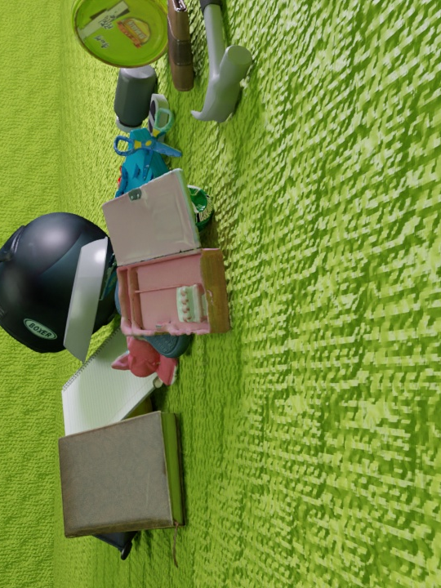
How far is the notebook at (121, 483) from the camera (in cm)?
99.6
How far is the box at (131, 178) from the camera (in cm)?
114.2
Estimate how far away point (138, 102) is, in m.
1.160
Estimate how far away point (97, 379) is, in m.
1.129
